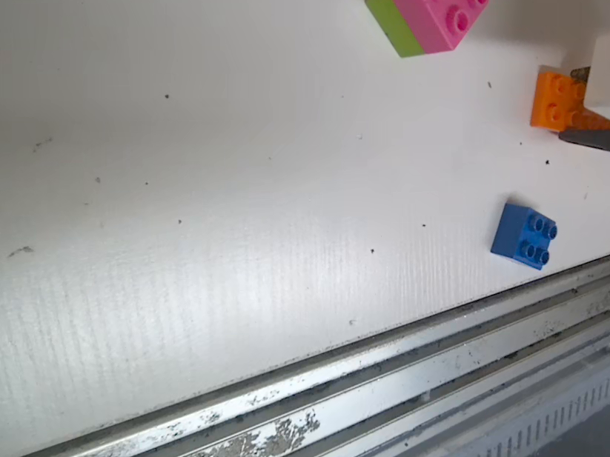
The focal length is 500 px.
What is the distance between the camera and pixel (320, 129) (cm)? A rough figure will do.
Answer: 23 centimetres
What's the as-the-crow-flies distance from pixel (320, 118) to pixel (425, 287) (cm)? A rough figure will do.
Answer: 11 centimetres
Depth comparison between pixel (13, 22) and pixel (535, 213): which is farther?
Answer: pixel (535, 213)
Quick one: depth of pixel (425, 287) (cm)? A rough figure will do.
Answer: 28 centimetres
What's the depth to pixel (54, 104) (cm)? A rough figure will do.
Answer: 19 centimetres
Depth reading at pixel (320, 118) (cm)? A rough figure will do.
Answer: 23 centimetres
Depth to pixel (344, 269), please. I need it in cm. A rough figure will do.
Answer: 25 centimetres
